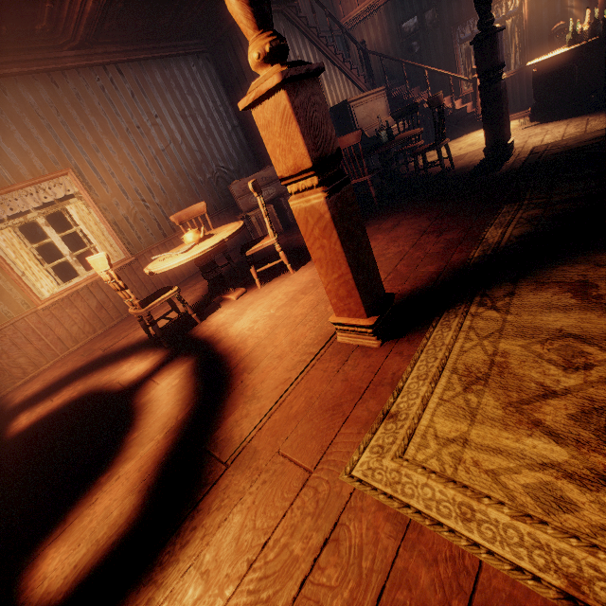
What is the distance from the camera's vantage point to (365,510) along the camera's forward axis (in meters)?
1.24

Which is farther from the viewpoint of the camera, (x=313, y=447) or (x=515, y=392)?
(x=313, y=447)

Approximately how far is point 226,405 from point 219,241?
1973 millimetres

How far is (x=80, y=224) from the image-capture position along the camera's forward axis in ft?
16.3

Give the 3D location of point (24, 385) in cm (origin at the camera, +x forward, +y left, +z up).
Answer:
(440, 405, -120)

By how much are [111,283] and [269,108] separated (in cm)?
265

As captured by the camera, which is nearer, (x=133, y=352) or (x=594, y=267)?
(x=594, y=267)

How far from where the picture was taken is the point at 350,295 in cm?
200

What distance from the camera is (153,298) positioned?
3529mm

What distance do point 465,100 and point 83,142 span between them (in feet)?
31.1

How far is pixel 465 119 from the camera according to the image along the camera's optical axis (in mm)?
7781

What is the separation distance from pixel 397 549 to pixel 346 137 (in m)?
5.13

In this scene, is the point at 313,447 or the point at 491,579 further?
the point at 313,447

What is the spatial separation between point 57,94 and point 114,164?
1.14 metres

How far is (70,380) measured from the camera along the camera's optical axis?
152 inches

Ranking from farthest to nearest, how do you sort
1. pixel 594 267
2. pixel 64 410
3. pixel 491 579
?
pixel 64 410 > pixel 594 267 > pixel 491 579

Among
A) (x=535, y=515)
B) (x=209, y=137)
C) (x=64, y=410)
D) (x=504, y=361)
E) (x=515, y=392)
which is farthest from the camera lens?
(x=209, y=137)

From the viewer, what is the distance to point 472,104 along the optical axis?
8531 mm

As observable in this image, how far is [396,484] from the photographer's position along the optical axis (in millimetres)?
1259

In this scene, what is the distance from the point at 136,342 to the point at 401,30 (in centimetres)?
1060

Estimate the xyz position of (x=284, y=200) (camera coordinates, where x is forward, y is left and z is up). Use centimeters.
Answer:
(654, 40, 222)

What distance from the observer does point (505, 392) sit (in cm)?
141

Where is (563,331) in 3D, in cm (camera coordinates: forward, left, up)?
(156, -134, -15)
